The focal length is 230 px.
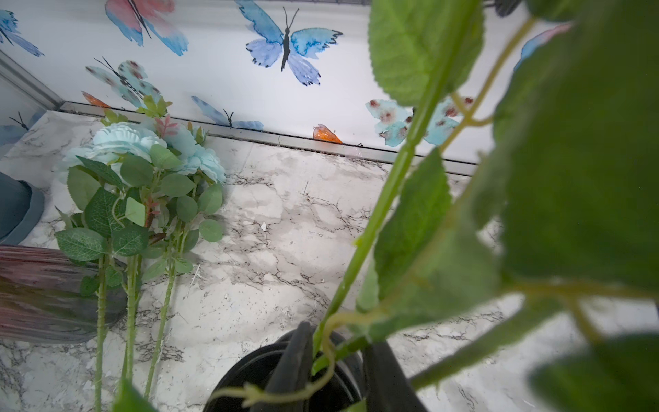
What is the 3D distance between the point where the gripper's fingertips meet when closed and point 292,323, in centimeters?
23.2

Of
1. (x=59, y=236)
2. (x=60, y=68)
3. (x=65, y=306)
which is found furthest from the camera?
(x=60, y=68)

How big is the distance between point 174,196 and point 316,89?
0.804 feet

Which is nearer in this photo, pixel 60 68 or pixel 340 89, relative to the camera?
pixel 340 89

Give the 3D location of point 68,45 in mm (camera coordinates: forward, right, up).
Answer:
(402, -458, 259)

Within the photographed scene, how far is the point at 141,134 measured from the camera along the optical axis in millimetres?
270

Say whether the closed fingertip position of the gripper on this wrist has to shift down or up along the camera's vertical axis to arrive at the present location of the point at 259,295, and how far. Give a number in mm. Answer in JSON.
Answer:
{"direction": "down", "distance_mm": 66}

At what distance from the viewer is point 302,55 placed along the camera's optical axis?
30.7 cm

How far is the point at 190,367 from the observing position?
0.946 feet

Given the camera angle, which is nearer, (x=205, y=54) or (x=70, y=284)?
(x=70, y=284)

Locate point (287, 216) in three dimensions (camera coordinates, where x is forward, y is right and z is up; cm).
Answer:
(36.5, -6.9, -1.8)

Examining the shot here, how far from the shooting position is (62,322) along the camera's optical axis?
0.26 metres

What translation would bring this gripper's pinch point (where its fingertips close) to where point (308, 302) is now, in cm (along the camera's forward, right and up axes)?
(21.4, -3.1, -7.2)

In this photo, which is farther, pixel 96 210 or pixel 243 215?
pixel 243 215

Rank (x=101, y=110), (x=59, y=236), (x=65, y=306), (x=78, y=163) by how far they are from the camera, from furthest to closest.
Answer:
(x=101, y=110) > (x=78, y=163) > (x=65, y=306) > (x=59, y=236)

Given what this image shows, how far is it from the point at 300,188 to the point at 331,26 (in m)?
0.21

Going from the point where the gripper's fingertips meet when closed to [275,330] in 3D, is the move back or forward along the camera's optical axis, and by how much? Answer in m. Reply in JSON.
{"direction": "forward", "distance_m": 0.204}

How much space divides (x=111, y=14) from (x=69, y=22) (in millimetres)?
102

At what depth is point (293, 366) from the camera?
71 mm

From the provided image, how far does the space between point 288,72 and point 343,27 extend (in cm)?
10.1

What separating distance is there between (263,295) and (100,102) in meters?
0.58

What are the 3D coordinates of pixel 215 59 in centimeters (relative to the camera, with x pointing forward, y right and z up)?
(35.0, -17.6, 20.5)

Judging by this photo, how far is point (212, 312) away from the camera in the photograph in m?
0.31

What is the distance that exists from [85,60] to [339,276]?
0.58 meters

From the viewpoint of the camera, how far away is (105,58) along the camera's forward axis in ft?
1.34

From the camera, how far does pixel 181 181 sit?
315 mm

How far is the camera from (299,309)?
1.008 feet
